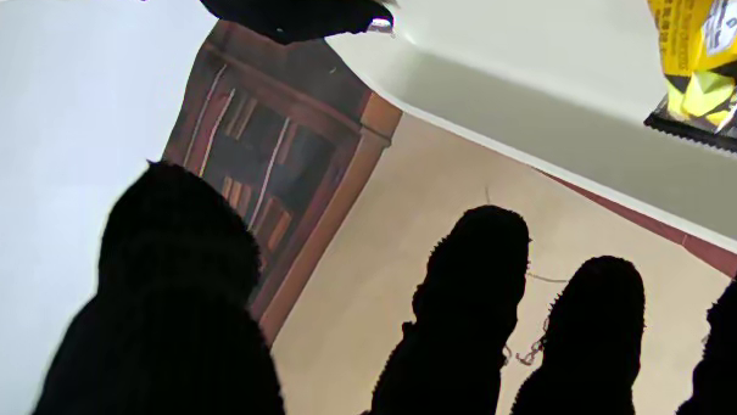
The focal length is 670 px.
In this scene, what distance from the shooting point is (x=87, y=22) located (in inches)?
40.96

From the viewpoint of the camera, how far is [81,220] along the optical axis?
118.7 centimetres

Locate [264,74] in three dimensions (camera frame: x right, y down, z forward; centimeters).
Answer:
(-14.1, -18.7, 97.3)

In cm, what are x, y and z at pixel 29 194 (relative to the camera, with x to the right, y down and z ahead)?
(-52.5, -1.9, 111.2)

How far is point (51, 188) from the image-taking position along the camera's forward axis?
1129mm

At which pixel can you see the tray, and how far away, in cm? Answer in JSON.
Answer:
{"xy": [503, 77], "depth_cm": 42.0}

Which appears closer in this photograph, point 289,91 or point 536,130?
point 536,130

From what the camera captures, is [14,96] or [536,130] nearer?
[536,130]

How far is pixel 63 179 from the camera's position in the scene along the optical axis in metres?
1.136

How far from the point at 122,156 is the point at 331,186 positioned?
415 millimetres

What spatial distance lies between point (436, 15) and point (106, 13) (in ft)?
2.567

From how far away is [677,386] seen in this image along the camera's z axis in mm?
723

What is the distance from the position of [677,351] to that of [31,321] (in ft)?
3.512

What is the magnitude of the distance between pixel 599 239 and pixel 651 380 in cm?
18.6

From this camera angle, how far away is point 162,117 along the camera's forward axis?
3.815 ft

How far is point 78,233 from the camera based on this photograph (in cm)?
119.7

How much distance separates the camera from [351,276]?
3.627 feet
